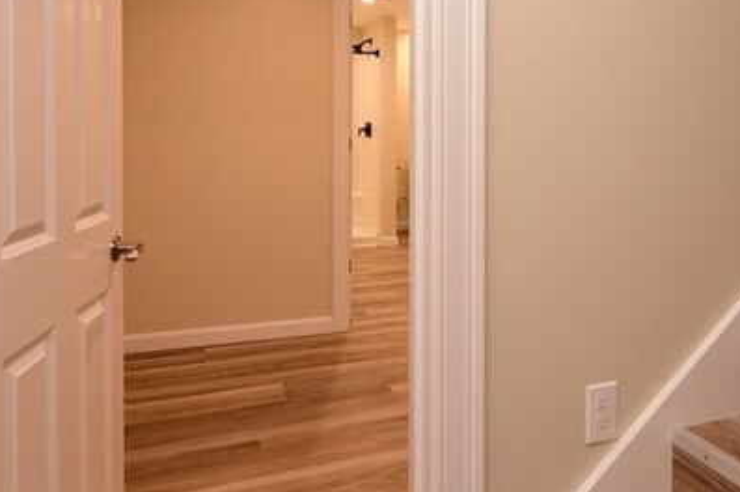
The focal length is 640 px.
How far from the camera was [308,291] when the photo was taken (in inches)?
163

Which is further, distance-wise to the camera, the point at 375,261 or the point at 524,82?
the point at 375,261

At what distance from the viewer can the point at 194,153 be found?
387cm

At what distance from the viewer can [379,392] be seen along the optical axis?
3.19m

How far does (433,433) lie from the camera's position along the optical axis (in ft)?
4.22

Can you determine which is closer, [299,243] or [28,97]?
[28,97]

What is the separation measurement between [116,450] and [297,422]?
1.11 metres

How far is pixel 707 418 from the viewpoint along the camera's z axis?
1.47 metres

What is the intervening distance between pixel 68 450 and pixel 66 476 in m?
0.06

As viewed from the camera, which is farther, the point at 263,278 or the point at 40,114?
the point at 263,278

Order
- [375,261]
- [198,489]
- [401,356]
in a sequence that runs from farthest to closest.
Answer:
[375,261] > [401,356] > [198,489]

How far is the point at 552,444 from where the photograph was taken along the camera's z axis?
1379 mm

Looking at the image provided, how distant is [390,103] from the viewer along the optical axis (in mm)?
7108

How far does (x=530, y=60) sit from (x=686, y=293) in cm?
67

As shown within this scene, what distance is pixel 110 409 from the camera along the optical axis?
5.99 ft

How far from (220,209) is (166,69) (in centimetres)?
86

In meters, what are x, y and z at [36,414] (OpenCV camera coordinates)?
(-0.65, 0.33, 1.39)

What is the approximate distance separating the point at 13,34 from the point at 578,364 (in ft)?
4.20

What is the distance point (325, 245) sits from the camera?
4.14 m

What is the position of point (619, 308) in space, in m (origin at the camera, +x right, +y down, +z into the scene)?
(0.56, 0.14, 1.39)

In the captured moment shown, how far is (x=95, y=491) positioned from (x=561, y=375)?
1190 millimetres

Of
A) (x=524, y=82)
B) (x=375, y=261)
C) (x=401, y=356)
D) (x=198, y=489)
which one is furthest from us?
(x=375, y=261)

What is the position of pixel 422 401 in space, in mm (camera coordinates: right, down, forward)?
(107, 304, 1286)
